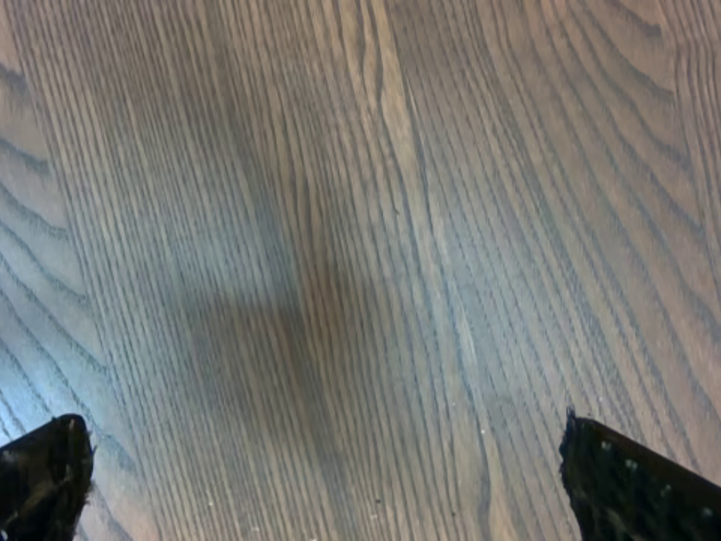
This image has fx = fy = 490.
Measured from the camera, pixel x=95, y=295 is 8 inches away.
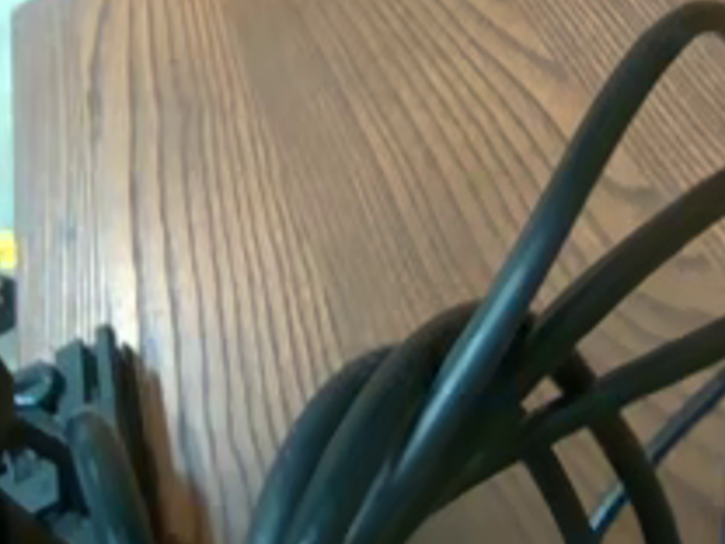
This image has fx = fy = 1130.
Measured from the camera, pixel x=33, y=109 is 26 inches away.
